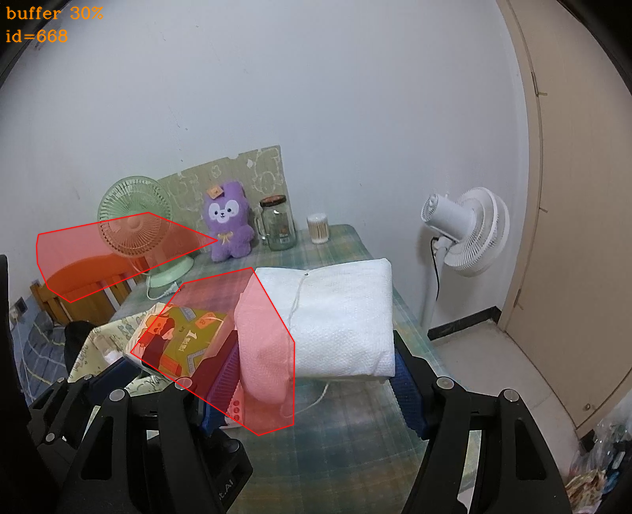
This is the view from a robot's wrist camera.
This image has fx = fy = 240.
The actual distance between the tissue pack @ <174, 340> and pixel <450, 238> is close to 741 millimeters.
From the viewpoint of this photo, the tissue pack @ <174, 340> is 130 millimeters away.
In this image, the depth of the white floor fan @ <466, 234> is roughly 612 millimeters.
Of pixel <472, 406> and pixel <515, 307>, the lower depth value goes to pixel <472, 406>.
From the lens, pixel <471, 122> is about 630 millimeters away.
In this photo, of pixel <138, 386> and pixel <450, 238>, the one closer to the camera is pixel <138, 386>.
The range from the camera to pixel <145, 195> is 475 millimeters.
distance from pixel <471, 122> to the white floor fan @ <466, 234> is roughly 459 millimeters
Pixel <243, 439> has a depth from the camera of 229 millimeters.
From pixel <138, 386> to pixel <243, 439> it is 136 millimeters.
